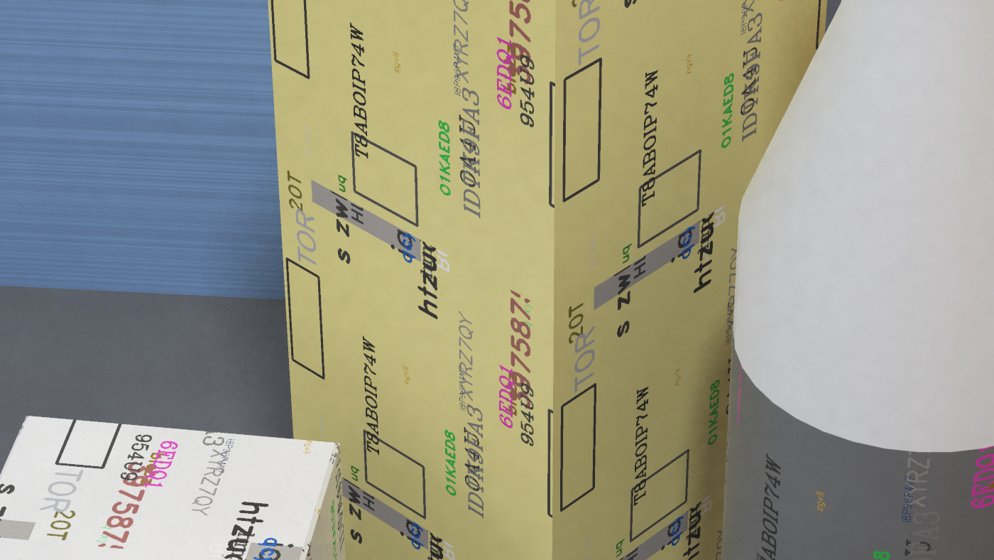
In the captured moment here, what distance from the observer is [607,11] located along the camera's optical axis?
481 mm

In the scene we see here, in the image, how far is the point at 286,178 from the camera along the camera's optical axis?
0.544 meters

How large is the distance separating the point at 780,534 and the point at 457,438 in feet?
0.240

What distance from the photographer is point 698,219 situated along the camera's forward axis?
52.7 centimetres

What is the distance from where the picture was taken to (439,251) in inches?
20.48

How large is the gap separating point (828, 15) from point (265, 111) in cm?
19.8

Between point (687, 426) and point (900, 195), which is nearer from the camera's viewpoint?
point (900, 195)

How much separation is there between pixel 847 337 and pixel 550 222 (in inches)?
2.30

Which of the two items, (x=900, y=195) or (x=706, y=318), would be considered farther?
(x=706, y=318)

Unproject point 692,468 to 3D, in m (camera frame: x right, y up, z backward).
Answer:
(0.037, -0.035, -0.560)

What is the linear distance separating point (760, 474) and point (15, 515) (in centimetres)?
13.2

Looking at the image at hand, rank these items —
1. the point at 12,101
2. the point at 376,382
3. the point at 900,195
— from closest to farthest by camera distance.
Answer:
1. the point at 900,195
2. the point at 376,382
3. the point at 12,101

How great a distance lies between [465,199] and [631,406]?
0.054 m

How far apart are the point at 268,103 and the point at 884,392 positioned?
0.240m

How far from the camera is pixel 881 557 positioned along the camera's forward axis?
485 millimetres

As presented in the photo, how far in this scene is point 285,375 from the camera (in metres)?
0.677

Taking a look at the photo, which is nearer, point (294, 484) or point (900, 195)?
point (900, 195)

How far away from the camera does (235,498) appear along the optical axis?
20.76 inches

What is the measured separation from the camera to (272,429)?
2.170 ft

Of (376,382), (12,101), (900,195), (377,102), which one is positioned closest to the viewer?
(900,195)

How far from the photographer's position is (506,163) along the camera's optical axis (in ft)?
1.627

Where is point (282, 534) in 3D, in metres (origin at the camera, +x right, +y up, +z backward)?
(-0.037, -0.044, -0.519)

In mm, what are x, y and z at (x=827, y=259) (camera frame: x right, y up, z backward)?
(51, 3, -461)
